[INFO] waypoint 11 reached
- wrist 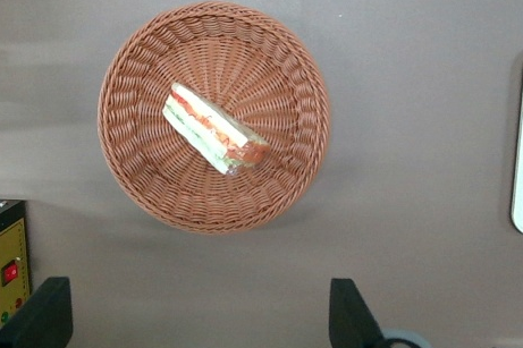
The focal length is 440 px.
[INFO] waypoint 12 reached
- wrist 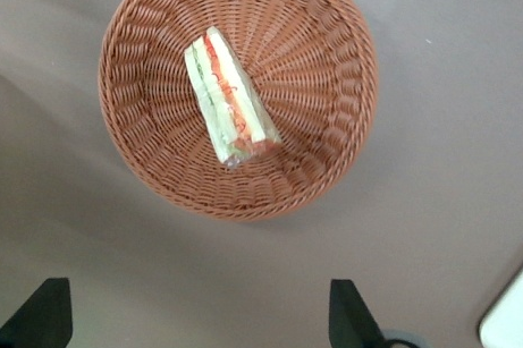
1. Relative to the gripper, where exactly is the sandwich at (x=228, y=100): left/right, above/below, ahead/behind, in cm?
right by 0.6 cm, up by 5.0 cm, forward by 27.1 cm
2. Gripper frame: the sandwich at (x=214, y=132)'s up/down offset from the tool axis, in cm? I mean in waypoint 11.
up by 0.8 cm
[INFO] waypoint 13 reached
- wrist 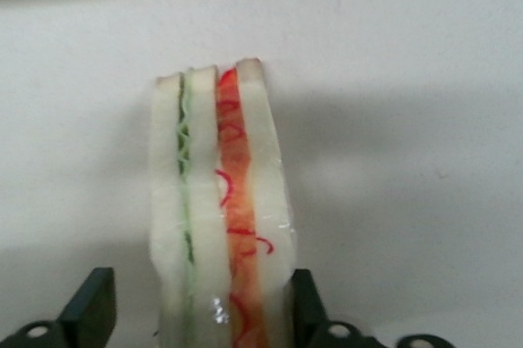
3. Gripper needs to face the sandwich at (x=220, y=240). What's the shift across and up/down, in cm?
right by 0.7 cm, up by 2.5 cm
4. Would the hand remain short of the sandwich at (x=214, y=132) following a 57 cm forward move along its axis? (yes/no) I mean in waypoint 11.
no
